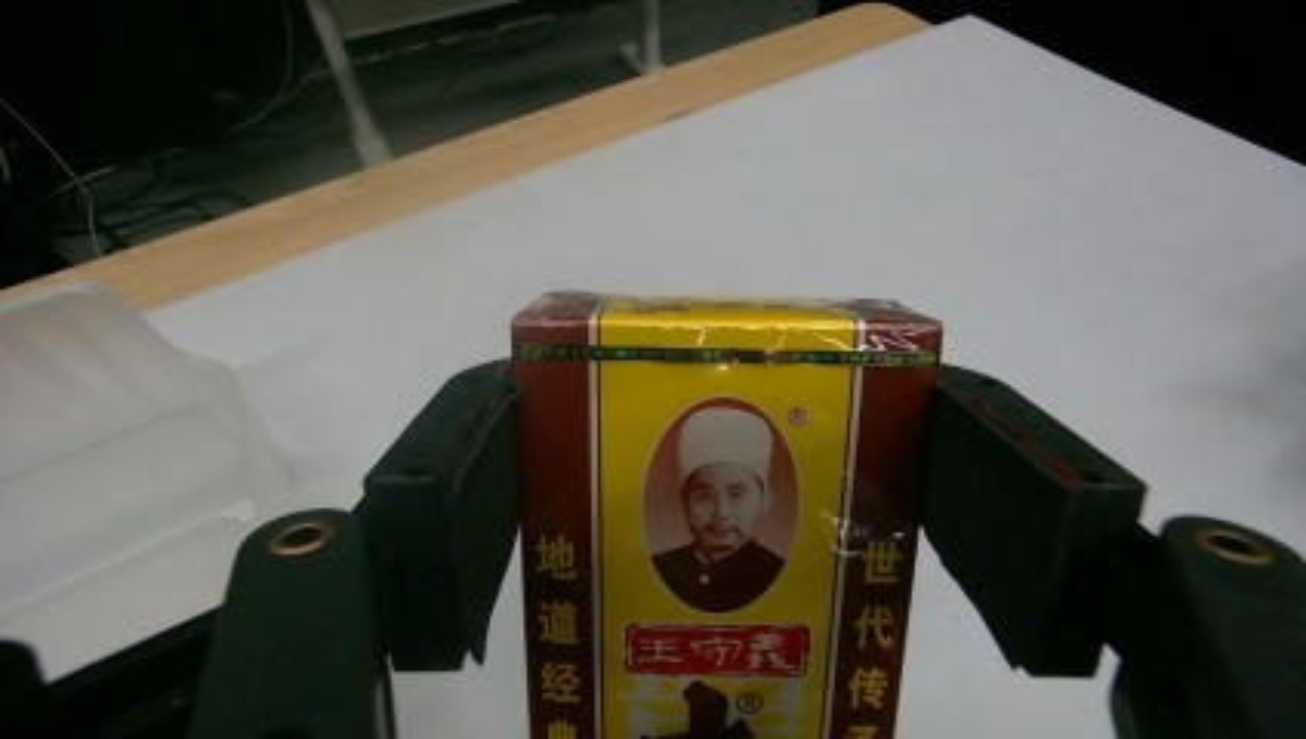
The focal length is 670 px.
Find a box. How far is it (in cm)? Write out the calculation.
Position in the image: (722, 420)
Edges: (525, 515), (916, 515)
Apparent size = 916 − 525 = 391 px
Actual size ≈ 5.3 cm
Distance from the camera = focal length × actual size ÷ apparent size = 670 × 5.3 ÷ 391 = 9.1 cm
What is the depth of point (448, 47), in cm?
183.2
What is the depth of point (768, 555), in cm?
9.1
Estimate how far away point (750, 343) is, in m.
0.09
